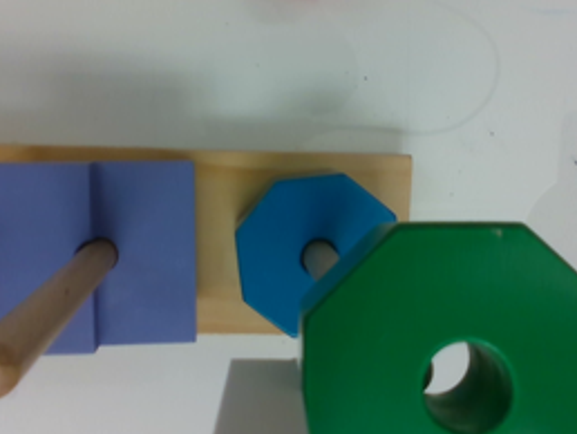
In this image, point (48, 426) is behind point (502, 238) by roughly 23.6 cm.
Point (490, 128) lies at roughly 33.8 cm from the camera.
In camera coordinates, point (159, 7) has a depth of 32.0 cm.
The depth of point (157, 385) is 34.4 cm.
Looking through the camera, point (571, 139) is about 34.1 cm away.
